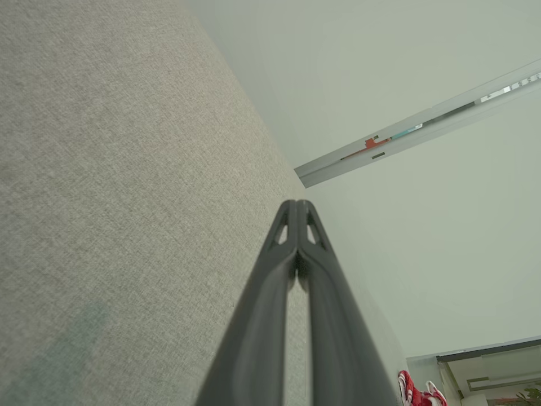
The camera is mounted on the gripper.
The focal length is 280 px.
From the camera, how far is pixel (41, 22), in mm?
170 millimetres
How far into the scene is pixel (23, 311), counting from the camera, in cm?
12.3 centimetres
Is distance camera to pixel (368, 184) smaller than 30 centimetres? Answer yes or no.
no
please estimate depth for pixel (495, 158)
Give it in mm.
655 millimetres
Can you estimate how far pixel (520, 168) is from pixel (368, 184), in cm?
38.4 centimetres
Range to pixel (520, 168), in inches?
25.7 inches
